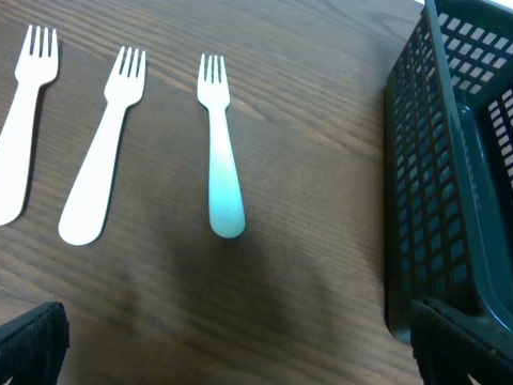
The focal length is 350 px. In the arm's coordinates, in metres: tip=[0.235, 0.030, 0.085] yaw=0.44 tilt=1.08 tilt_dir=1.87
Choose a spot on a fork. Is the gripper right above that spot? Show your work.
Fork: at (83, 217)
Going straight down, the gripper lands at: (193, 368)
Offset right in the picture ~ -0.071 m
Offset up in the picture ~ 0.074 m
Picture right, in the arm's axes = (cos(yaw), sin(yaw)) = (cos(0.44), sin(0.44)) = (0.905, 0.426)
Picture up, in the arm's axes = (-sin(yaw), cos(yaw)) = (-0.426, 0.905)
Move = offset right * picture right + offset up * picture up = -0.071 * (0.905, 0.426) + 0.074 * (-0.426, 0.905) = (-0.096, 0.037) m
New position = tip + move = (0.235, 0.030) + (-0.096, 0.037) = (0.139, 0.067) m
Length of the move = sqrt((-0.096)**2 + 0.037**2) = 0.103 m
Lined up (within 0.02 m)? 0.103 >= 0.02, so no
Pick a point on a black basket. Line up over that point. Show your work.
Black basket: at (484, 103)
Going straight down, the gripper lands at: (193, 368)
Offset right in the picture ~ 0.262 m
Offset up in the picture ~ 0.244 m
Picture right, in the arm's axes = (cos(yaw), sin(yaw)) = (cos(0.44), sin(0.44)) = (0.905, 0.426)
Picture up, in the arm's axes = (-sin(yaw), cos(yaw)) = (-0.426, 0.905)
Move = offset right * picture right + offset up * picture up = 0.262 * (0.905, 0.426) + 0.244 * (-0.426, 0.905) = (0.133, 0.332) m
New position = tip + move = (0.235, 0.030) + (0.133, 0.332) = (0.368, 0.362) m
Length of the move = sqrt(0.133**2 + 0.332**2) = 0.358 m
Already lined up (within 0.02 m)? 0.358 >= 0.02, so no
